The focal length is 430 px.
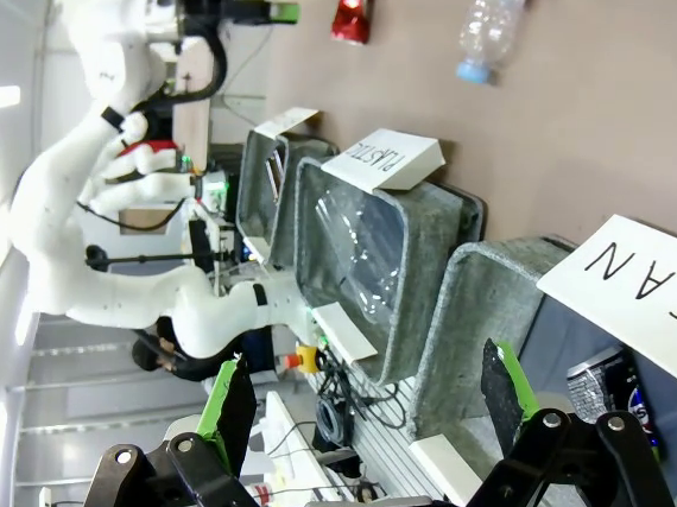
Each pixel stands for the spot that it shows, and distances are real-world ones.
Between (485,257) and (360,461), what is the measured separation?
665mm

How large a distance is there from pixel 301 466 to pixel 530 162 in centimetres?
80.9

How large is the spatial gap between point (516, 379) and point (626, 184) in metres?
0.24

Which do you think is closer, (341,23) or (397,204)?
(397,204)

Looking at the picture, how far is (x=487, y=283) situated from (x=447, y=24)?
0.29 metres

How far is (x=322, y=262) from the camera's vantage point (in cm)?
62.7

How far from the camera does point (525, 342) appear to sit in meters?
0.37

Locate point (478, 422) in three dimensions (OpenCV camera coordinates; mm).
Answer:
(135, 163, 384)

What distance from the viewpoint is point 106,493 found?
0.08 metres

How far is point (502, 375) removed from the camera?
0.12 m

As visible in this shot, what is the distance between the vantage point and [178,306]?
824mm

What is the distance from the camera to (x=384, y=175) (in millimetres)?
424

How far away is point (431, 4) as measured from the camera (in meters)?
0.44

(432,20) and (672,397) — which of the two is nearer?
(672,397)

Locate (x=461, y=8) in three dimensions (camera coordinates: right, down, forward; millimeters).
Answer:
(132, -266, 406)

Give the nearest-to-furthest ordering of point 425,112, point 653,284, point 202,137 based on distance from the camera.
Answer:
point 653,284 < point 425,112 < point 202,137

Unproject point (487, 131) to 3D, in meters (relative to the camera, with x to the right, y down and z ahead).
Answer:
(0.147, -0.122, 0.401)

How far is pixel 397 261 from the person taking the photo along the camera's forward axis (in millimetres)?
487

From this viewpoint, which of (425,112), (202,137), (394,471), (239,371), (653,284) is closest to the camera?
(239,371)

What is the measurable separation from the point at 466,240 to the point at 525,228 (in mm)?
65

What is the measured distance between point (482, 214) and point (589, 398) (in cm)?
20.6

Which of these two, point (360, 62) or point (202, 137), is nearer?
point (360, 62)

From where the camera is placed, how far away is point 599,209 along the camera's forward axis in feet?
0.96
